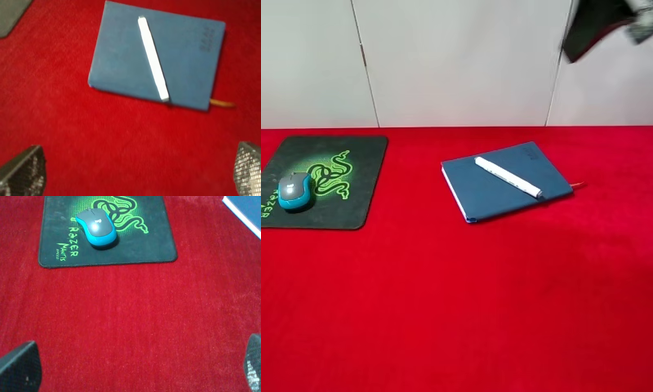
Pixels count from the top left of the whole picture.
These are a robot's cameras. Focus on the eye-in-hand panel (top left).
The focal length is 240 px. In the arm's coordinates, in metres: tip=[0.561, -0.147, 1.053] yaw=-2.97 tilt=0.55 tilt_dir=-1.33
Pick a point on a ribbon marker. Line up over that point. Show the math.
Ribbon marker: at (222, 103)
Where the gripper would land: (140, 145)
Gap right in the picture ~ 0.142 m
Gap up in the picture ~ 0.070 m
Picture right, in the arm's axes = (cos(yaw), sin(yaw)) = (cos(-2.97), sin(-2.97)) = (-0.985, -0.171)
Picture up, in the arm's axes = (-sin(yaw), cos(yaw)) = (0.171, -0.985)
Move = gap right * picture right + gap up * picture up = 0.142 * (-0.985, -0.171) + 0.070 * (0.171, -0.985) = (-0.128, -0.093) m
Target = tip + move = (0.561, -0.147) + (-0.128, -0.093) = (0.433, -0.240) m
Distance to move = sqrt((-0.128)**2 + (-0.093)**2) = 0.158 m
Lined up before the move (within 0.02 m)? 0.158 >= 0.02, so no
